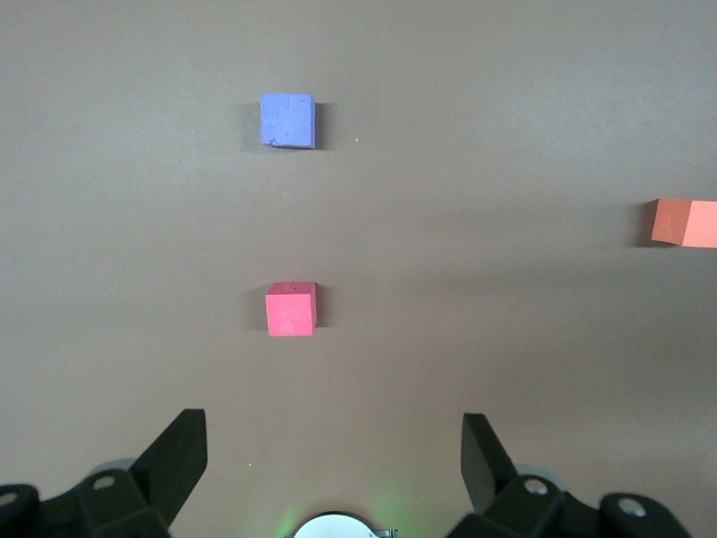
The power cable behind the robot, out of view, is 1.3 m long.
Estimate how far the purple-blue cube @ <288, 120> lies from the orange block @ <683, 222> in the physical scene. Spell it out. fifty-two centimetres
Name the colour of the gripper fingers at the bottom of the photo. Black
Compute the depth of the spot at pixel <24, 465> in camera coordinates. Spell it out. sixty-nine centimetres
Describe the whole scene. Three coloured blocks, one blue, one pink and one orange, sit spread out on a plain greyish surface. Two black gripper fingers reach in from the bottom corners, with a rounded white object between them at the bottom edge.
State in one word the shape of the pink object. Cube
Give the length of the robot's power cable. 1.3 m
